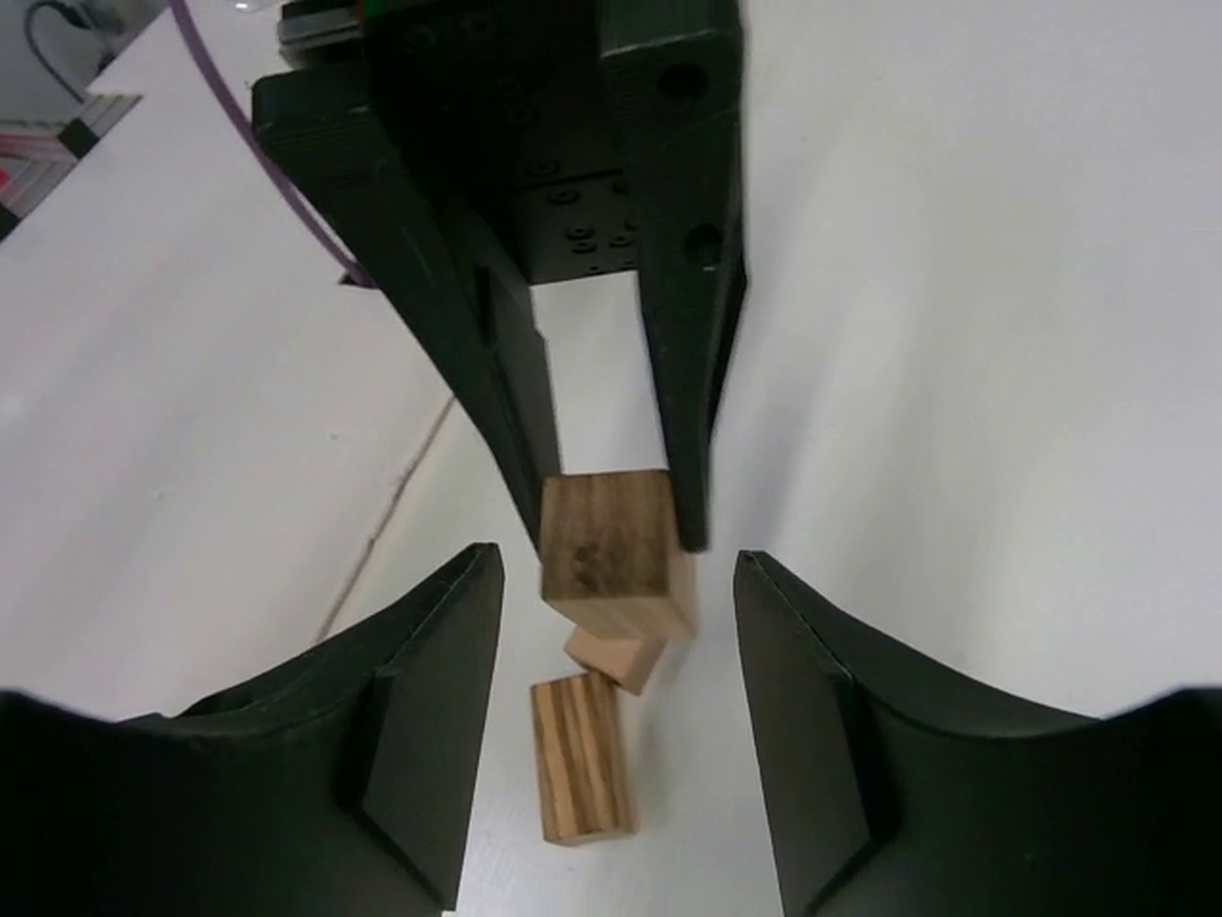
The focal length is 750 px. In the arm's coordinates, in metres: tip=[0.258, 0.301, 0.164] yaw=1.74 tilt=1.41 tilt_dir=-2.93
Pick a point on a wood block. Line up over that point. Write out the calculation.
Wood block: pixel (587, 807)
Where the gripper would land: (632, 612)
Offset right in the picture ≈ -0.048 m
Offset up in the picture ≈ -0.021 m
Picture right, in the arm's axes = (cos(yaw), sin(yaw)) = (cos(1.74), sin(1.74)) = (-0.168, 0.986)
Picture up, in the arm's axes = (-sin(yaw), cos(yaw)) = (-0.986, -0.168)
Move = offset right * picture right + offset up * picture up = -0.048 * (-0.168, 0.986) + (-0.021) * (-0.986, -0.168) = (0.029, -0.044) m
New position = tip + move = (0.258, 0.301) + (0.029, -0.044) = (0.287, 0.257) m
Distance to move = sqrt(0.029^2 + (-0.044)^2) = 0.053 m
Lined up to begin with (within 0.02 m)? 0.053 >= 0.02, so no
